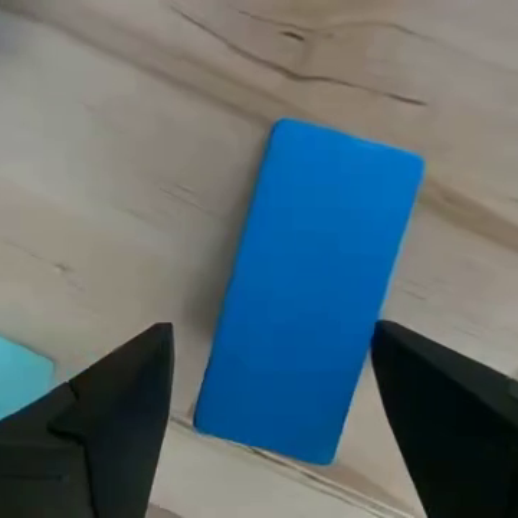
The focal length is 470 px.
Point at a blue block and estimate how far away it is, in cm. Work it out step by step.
Pixel: (337, 187)
Edge pixels: (262, 446), (352, 136)
Size in pixels = √((352 - 262)² + (446 - 136)²) = 323 px
Actual size ≈ 6.3 cm
Distance from the camera = focal length × actual size / size in pixels = 470 × 6.3 / 323 = 9.2 cm
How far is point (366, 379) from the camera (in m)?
0.115
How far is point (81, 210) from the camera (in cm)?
10.5
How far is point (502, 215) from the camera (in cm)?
9.1
